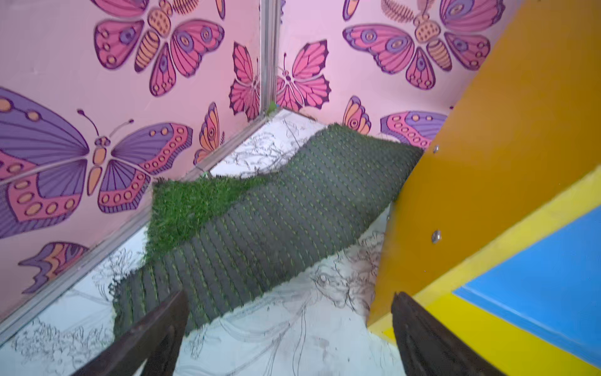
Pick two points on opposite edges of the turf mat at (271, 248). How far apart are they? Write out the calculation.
Actual size: about 12.2 cm
Edge pixels: (237, 201), (292, 277)
Apparent size = sqrt((292 - 237)^2 + (277 - 201)^2) = 94 px
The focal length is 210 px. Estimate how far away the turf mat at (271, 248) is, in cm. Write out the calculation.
Depth = focal length * actual size / apparent size = 210 * 12.2 / 94 = 27.3 cm
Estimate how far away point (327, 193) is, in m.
0.304
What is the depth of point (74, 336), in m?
0.213
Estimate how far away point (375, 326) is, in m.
0.231
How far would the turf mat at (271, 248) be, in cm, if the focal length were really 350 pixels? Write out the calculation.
Depth = focal length * actual size / apparent size = 350 * 12.2 / 94 = 45.4 cm
